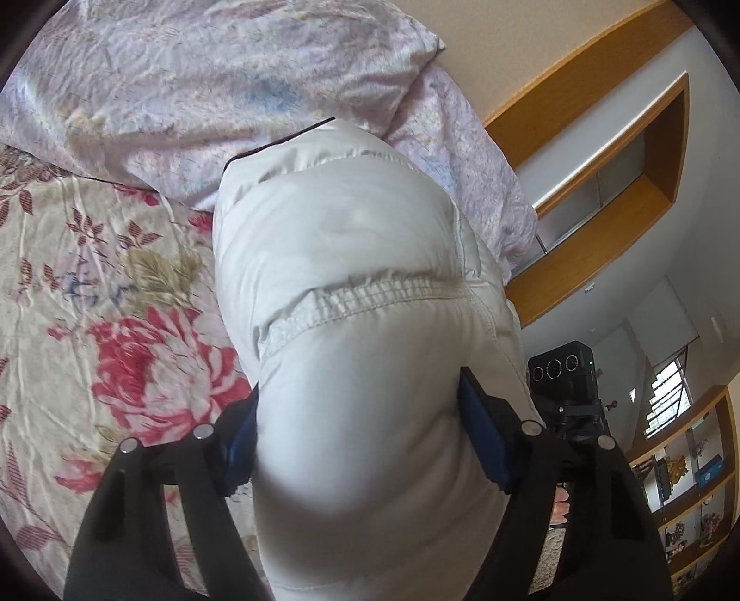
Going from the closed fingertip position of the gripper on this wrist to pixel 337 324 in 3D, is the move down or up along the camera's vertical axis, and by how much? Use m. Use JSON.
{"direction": "up", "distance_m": 0.028}

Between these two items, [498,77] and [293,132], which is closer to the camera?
[293,132]

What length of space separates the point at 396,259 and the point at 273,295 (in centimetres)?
4.4

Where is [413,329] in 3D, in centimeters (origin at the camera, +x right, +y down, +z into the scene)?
(1.5, 0.9, 9.1)

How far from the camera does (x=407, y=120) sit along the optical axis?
31.9 cm

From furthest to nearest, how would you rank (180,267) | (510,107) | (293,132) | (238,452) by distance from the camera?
(510,107) → (293,132) → (180,267) → (238,452)

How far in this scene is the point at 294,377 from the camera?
8.3 cm

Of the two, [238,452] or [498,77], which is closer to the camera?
[238,452]

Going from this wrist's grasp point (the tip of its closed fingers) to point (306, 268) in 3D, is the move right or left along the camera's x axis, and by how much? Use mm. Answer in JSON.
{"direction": "left", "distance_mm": 21}

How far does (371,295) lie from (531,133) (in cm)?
64.9

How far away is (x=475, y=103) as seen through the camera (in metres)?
0.419

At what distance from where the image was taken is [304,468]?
0.238ft

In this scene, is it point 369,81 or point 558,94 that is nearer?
point 369,81

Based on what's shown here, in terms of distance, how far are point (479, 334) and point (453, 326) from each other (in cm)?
1.7

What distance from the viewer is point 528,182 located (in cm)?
61.9

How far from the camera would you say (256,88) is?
0.666ft

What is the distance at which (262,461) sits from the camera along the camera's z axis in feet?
0.252

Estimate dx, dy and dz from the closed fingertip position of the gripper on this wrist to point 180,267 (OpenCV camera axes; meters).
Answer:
(-0.163, -0.065, 0.075)

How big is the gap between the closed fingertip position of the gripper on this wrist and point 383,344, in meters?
0.049

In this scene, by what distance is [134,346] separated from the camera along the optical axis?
5.71 inches

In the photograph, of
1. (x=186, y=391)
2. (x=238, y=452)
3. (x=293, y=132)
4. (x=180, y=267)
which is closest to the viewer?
(x=238, y=452)

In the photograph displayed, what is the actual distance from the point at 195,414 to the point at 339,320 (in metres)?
0.146

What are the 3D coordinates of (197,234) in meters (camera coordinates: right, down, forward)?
(-0.169, -0.067, 0.239)

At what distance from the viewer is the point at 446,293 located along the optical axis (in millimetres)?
105

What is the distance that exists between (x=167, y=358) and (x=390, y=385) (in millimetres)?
169

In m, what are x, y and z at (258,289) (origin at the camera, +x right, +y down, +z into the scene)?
(-0.039, -0.004, 0.096)

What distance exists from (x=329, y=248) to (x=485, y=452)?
0.288ft
